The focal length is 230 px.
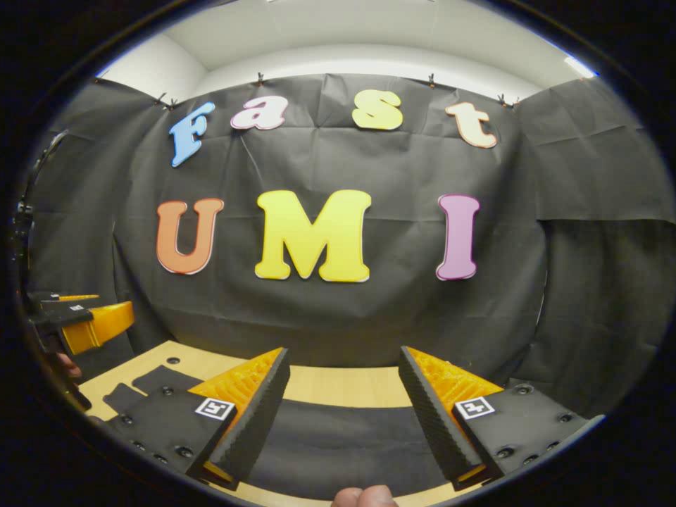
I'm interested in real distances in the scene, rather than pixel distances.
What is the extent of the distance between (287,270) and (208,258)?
0.288m

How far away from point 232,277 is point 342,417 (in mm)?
577

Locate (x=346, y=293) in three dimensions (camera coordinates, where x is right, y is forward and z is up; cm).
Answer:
(2.7, 68.8, -13.9)

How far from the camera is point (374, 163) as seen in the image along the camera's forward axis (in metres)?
0.701

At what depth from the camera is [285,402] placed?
44.0 cm

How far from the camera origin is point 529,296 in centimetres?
67.2

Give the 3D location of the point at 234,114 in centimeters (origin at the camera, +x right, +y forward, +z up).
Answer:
(-42.5, 68.1, 64.1)

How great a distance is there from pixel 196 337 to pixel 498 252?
1.175m

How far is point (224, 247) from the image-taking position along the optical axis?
693 millimetres

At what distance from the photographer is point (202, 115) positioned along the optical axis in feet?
2.248

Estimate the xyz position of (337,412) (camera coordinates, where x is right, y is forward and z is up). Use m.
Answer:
(-0.004, 0.415, -0.429)

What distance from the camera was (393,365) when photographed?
691 millimetres

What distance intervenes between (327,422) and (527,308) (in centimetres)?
89.0

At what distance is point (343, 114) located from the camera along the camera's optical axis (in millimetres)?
707

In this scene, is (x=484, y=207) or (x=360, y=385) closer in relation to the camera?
(x=360, y=385)

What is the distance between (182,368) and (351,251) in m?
0.764

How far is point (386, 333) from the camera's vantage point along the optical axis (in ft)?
2.251

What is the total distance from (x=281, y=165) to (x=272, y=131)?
17.7 cm

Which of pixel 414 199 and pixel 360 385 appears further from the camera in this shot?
pixel 414 199

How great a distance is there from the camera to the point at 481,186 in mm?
680
